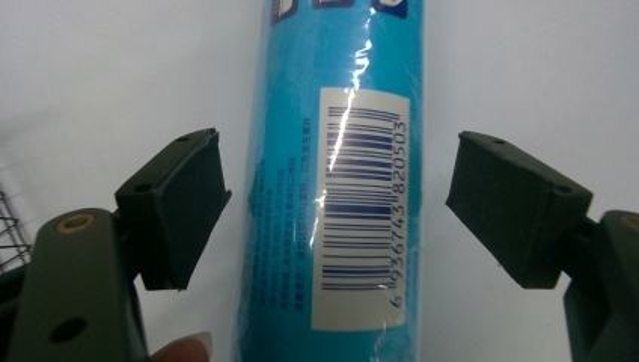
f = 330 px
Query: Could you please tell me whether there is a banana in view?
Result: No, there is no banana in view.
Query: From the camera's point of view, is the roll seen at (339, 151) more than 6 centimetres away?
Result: yes
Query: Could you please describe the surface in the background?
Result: A plain, whitish surface
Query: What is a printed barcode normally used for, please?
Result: Scanning to identify a product
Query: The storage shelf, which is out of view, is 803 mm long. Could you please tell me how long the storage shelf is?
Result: The storage shelf is 803 mm long.
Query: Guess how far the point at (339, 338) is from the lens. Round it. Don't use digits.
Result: eight centimetres
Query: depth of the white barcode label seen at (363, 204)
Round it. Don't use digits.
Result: eight centimetres
